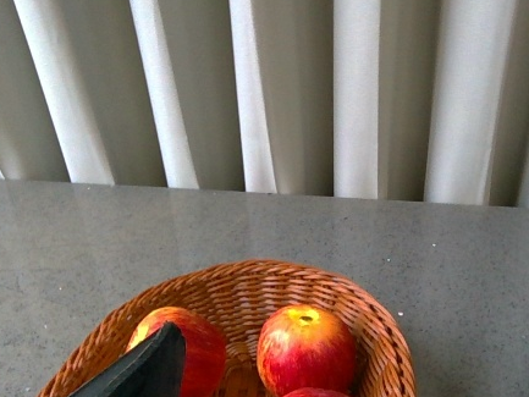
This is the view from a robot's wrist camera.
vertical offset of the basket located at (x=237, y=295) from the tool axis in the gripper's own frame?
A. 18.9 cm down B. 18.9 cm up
A
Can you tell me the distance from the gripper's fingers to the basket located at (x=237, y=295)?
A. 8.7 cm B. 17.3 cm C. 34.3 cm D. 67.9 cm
C
